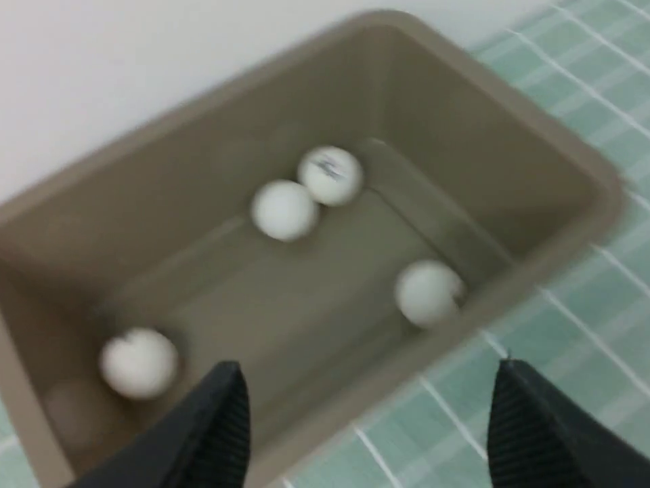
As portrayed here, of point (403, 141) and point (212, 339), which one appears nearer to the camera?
point (212, 339)

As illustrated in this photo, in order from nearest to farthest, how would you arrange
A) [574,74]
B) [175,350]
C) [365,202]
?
[175,350] < [365,202] < [574,74]

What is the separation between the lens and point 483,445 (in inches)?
12.89

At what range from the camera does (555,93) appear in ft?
1.53

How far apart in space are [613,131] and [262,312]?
282 millimetres

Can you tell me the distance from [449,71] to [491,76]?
27 mm

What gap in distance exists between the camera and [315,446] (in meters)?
0.25

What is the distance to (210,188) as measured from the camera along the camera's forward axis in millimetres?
400

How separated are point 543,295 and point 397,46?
0.18 meters

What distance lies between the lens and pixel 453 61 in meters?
0.37

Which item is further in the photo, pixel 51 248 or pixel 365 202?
pixel 365 202

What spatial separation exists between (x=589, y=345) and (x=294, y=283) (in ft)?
0.60

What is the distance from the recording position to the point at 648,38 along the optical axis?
1.591ft

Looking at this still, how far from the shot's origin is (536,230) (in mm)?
362

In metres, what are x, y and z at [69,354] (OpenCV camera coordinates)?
(-0.142, 0.062, 0.349)

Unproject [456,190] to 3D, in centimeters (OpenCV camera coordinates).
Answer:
(8.9, -3.7, 41.1)

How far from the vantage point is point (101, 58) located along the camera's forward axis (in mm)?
324

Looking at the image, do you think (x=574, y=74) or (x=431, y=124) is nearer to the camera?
(x=431, y=124)

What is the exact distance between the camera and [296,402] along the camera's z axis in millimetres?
355

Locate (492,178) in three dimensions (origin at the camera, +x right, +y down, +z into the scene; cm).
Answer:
(10.4, -4.0, 37.4)

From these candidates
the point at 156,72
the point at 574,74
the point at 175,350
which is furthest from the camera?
the point at 574,74

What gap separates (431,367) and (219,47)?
8.71 inches

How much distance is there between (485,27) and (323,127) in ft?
0.56
